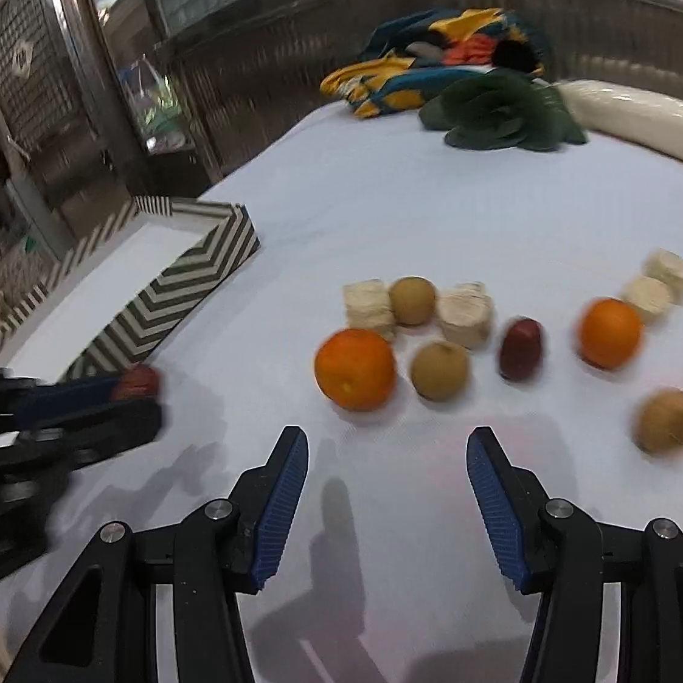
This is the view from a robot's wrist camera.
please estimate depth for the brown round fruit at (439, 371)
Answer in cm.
14.6cm
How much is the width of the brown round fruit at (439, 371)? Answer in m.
0.025m
